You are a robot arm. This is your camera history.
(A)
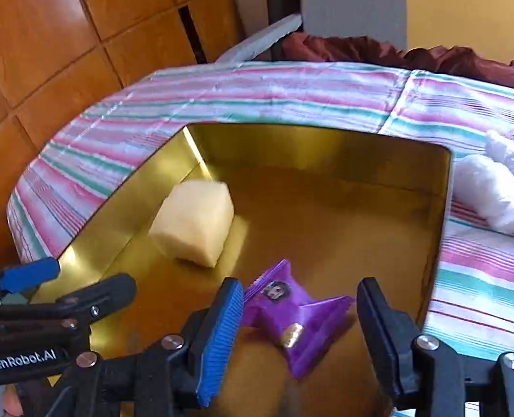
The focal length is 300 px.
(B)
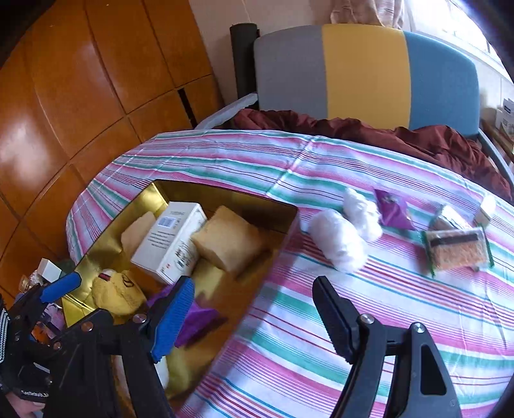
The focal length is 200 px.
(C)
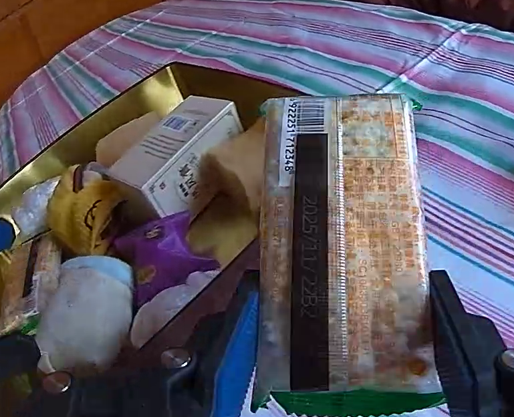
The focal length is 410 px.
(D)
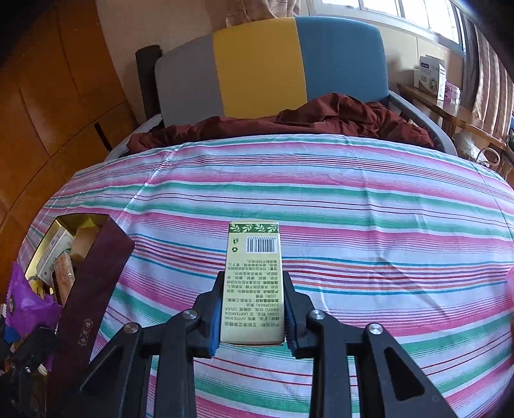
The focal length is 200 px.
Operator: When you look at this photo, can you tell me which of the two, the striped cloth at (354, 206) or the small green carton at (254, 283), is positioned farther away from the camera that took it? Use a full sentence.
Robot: Of the striped cloth at (354, 206) and the small green carton at (254, 283), the more distant from the viewpoint is the striped cloth.
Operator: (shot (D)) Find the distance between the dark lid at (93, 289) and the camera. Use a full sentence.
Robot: The estimated depth of the dark lid at (93, 289) from the camera is 15.2 centimetres.
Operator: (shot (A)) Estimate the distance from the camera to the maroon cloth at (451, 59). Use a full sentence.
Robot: The picture puts the maroon cloth at (451, 59) at a depth of 34.3 centimetres.
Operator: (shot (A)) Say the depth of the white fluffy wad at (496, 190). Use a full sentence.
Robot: The white fluffy wad at (496, 190) has a depth from the camera of 16.3 centimetres.
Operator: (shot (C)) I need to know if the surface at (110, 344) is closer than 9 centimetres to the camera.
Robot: no
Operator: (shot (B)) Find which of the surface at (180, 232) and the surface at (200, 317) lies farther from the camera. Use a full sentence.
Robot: Between the surface at (200, 317) and the surface at (180, 232), the one that lies farther from the camera is the surface at (180, 232).
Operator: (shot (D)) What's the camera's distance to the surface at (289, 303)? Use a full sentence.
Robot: The picture puts the surface at (289, 303) at a depth of 8.9 centimetres.
